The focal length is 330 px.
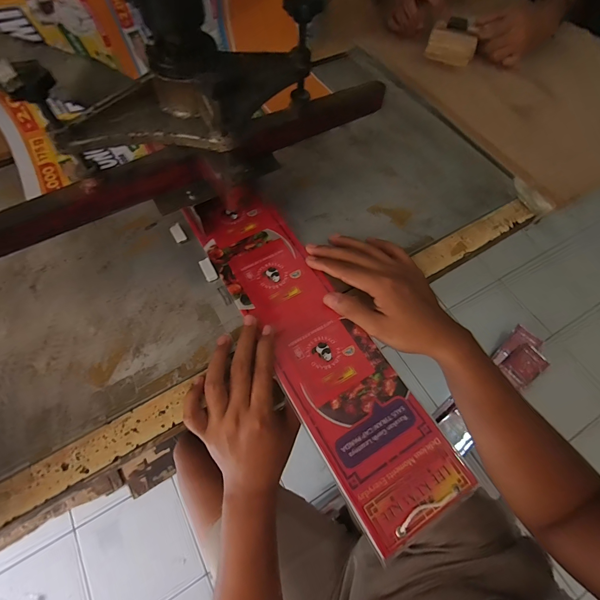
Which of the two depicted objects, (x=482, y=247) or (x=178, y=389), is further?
(x=482, y=247)

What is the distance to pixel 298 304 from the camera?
36.5 cm

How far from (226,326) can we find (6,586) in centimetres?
123.7

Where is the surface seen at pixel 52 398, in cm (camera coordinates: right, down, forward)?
(-23.7, 9.4, 31.5)

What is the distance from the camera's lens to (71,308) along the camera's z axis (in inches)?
14.05

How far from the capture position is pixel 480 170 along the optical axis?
1.556 feet

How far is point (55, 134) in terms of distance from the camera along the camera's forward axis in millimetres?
272

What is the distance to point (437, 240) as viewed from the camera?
419 mm

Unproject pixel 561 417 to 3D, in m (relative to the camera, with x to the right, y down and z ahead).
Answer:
(1.082, 0.485, 1.361)

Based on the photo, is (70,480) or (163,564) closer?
(70,480)

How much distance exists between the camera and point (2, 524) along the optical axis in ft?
0.890

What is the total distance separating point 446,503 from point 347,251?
258 millimetres

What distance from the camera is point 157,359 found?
334mm

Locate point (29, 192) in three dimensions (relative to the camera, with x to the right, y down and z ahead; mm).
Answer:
(-358, -142, 434)

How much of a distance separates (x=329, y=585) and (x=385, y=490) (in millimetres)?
254

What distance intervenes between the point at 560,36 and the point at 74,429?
3.342ft

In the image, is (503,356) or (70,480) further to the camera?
(503,356)

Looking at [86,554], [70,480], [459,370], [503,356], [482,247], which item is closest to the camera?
[70,480]

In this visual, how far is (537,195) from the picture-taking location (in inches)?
17.79

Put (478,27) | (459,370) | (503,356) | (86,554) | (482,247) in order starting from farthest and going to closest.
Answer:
(503,356)
(86,554)
(478,27)
(482,247)
(459,370)

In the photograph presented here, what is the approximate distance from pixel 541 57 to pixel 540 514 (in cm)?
76.5

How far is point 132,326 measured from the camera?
34.8 cm

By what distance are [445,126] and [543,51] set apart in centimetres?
32.6
